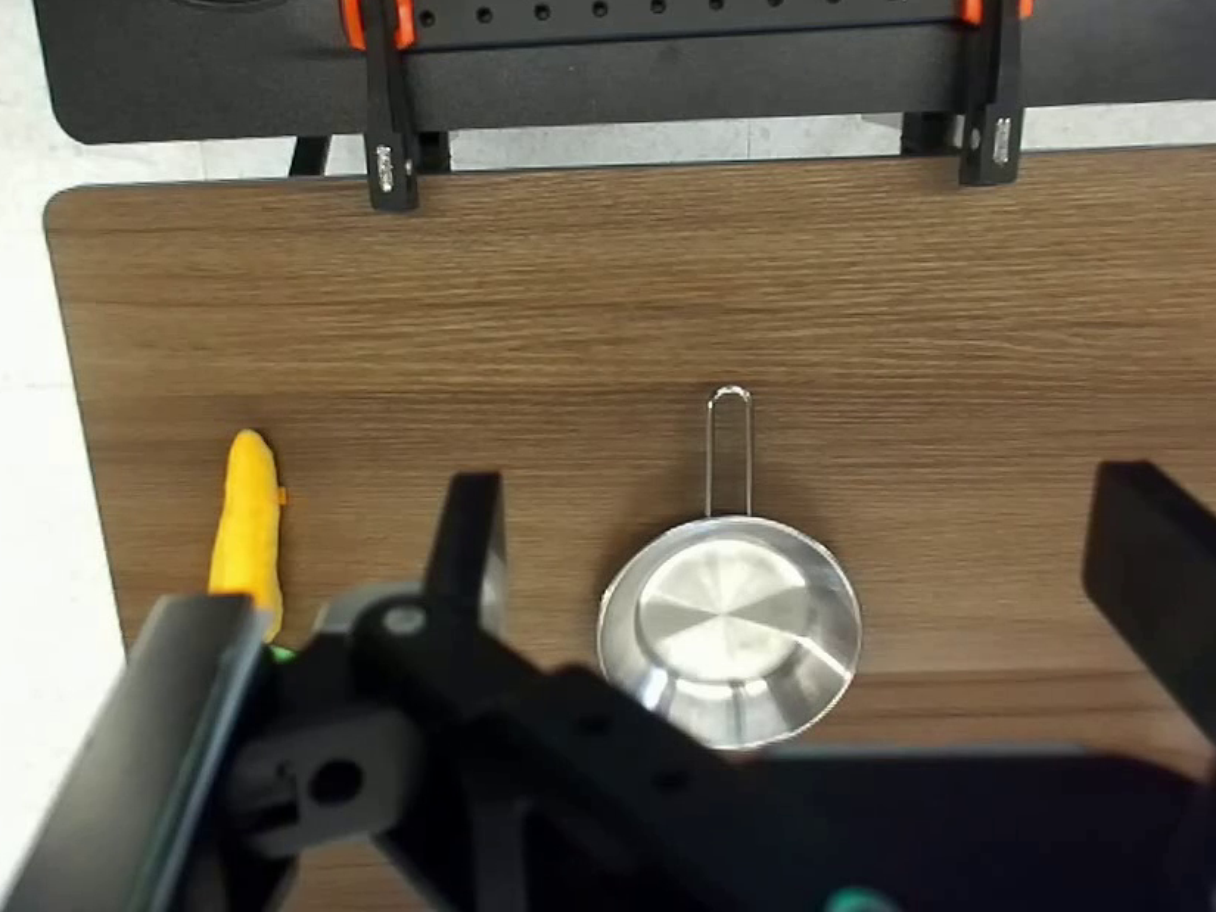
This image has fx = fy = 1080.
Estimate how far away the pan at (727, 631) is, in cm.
57.6
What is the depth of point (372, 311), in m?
0.53
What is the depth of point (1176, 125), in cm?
99.1
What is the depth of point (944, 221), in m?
0.51
